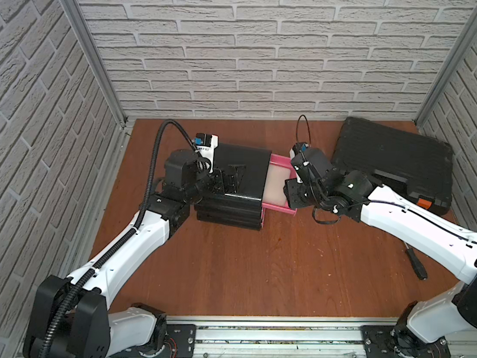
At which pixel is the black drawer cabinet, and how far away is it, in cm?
(240, 206), 81.2 cm
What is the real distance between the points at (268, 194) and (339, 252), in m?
0.280
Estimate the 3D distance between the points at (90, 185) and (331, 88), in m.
0.922
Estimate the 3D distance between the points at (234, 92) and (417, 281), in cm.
84.3
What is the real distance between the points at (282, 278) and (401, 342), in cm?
31.1
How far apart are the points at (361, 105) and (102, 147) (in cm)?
98.8
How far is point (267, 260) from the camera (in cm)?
88.7
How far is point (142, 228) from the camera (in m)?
0.544
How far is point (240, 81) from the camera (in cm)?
114.8
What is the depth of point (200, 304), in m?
0.812
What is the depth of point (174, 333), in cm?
76.2
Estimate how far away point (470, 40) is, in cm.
96.5
